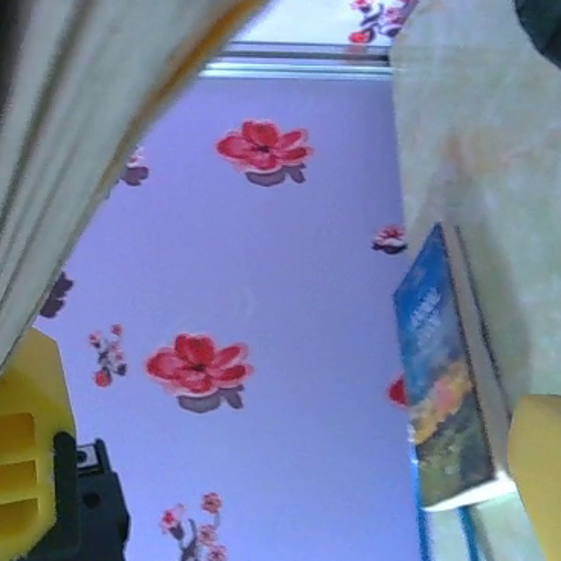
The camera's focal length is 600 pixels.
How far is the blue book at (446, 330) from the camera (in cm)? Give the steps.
True size ≈ 21.8 cm
Edge pixels: (432, 230), (472, 503)
Size in pixels = √((472 − 432)² + (503 − 230)²) = 276 px
Depth = focal length × true size / size in pixels = 600 × 21.8 / 276 = 47.4 cm
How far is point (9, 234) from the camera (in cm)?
7.5
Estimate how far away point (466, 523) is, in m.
0.481
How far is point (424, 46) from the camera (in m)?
0.595
